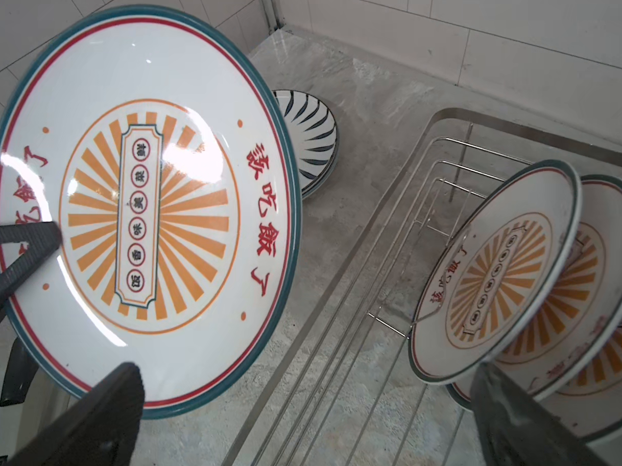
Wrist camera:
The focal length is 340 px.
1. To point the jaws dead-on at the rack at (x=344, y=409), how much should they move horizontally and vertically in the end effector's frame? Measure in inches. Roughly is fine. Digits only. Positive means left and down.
[-2, 9]
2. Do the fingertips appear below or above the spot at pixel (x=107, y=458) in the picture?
above
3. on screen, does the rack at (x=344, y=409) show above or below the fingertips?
below
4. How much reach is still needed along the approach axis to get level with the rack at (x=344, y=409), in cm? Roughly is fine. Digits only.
13
